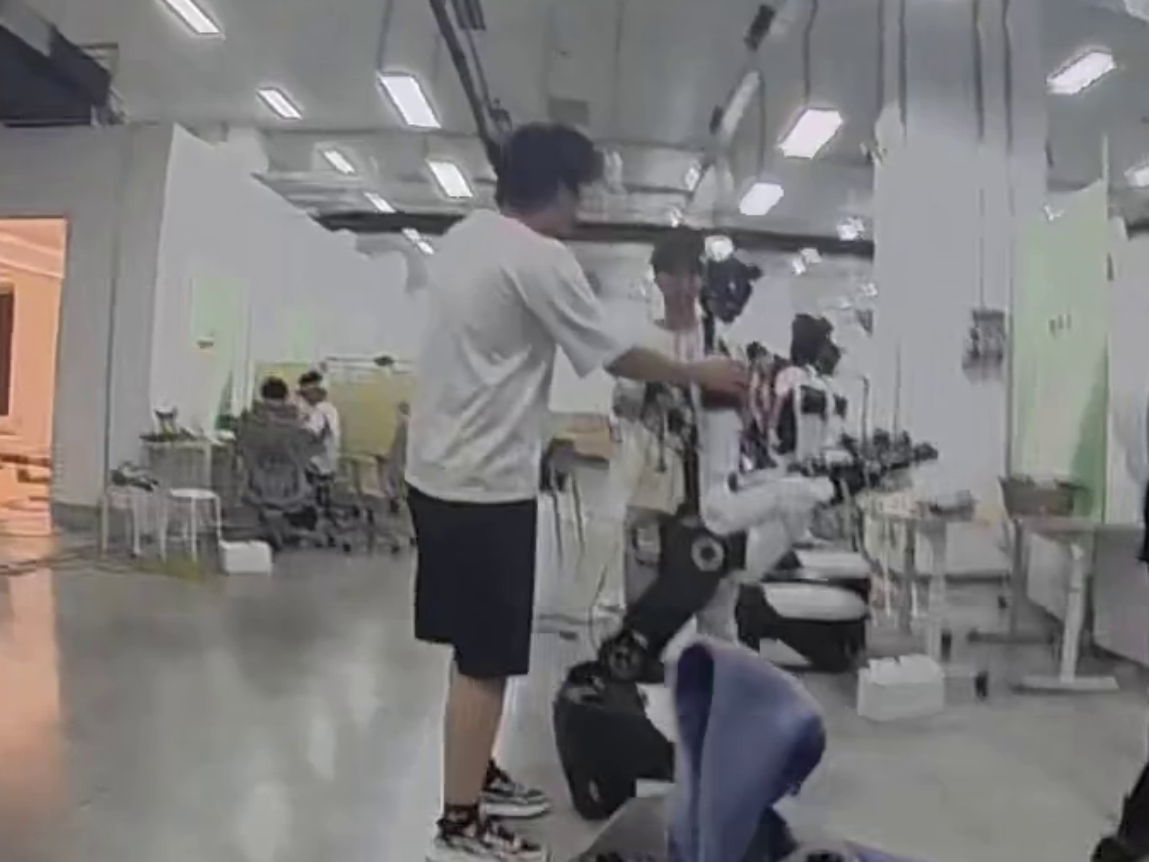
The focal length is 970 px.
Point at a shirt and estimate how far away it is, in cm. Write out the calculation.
Location: (507, 292)
Endpoints: (408, 483), (568, 249)
Span in the image = √((568 - 408)² + (483 - 249)²) = 283 px
True span ≈ 67.7 cm
Distance = focal length · true span / span in the image = 970 · 67.7 / 283 = 232.0 cm
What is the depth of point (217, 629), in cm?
419.1
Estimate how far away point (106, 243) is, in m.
6.321
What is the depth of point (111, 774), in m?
2.344
